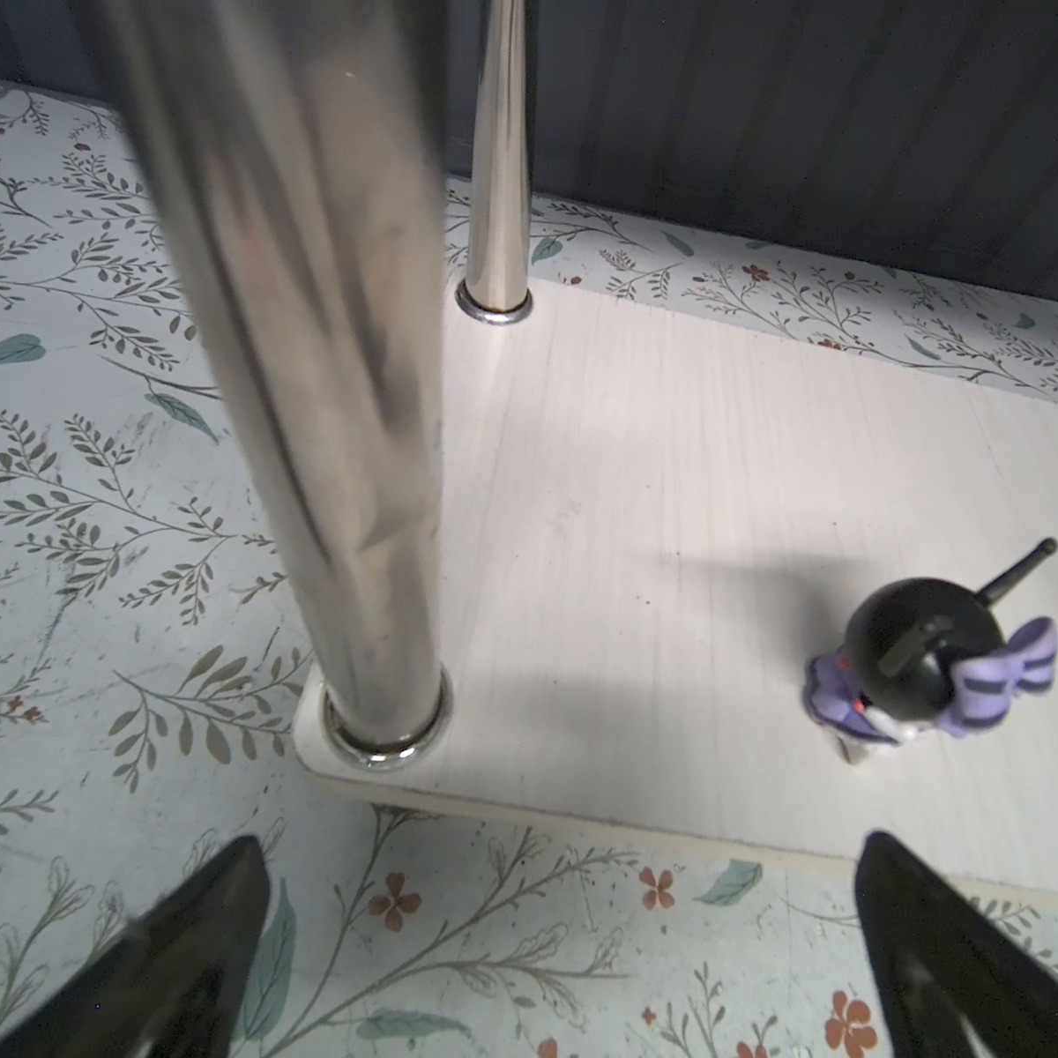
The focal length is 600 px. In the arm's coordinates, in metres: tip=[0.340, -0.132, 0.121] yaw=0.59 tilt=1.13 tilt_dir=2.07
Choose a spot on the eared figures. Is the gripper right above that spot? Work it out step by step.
Eared figures: at (913, 673)
Where the gripper would land: (493, 941)
Offset right in the image ~ 0.082 m
Offset up in the image ~ 0.038 m
Image right, in the arm's axes = (cos(yaw), sin(yaw)) = (cos(0.59), sin(0.59)) = (0.831, 0.556)
Image up, in the arm's axes = (-sin(yaw), cos(yaw)) = (-0.556, 0.831)
Move = offset right * image right + offset up * image up = 0.082 * (0.831, 0.556) + 0.038 * (-0.556, 0.831) = (0.047, 0.077) m
New position = tip + move = (0.340, -0.132) + (0.047, 0.077) = (0.387, -0.055) m
Length of the move = sqrt(0.047**2 + 0.077**2) = 0.090 m
Lined up (within 0.02 m)? 0.090 >= 0.02, so no
